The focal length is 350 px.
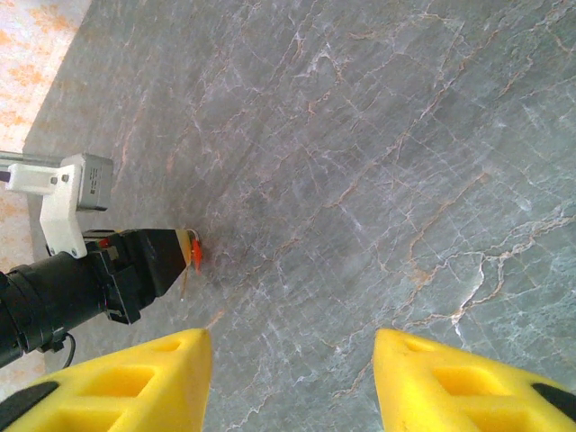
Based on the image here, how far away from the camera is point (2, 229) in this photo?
0.770m

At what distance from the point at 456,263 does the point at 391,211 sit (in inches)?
1.84

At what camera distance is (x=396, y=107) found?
0.211m

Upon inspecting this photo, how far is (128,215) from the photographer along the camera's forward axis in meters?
0.441

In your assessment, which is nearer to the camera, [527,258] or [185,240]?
[527,258]

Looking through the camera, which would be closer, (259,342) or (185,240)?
(259,342)

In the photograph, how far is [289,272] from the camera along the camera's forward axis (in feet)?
0.871

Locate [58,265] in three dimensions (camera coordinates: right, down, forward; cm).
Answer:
(-16.7, 3.7, 25.0)

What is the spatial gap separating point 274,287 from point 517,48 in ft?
0.699

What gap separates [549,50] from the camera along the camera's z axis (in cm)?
16.3

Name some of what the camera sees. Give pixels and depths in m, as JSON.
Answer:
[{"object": "thin pale key", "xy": [184, 283], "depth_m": 0.356}]

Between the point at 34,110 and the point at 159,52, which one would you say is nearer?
the point at 159,52

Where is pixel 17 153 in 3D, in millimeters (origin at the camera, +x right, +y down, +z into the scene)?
(-635, -138, 807)

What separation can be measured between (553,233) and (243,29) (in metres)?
0.274

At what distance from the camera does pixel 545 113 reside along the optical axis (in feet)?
0.535

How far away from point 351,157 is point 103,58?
451 millimetres

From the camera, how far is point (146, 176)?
1.348ft

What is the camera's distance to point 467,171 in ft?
0.607
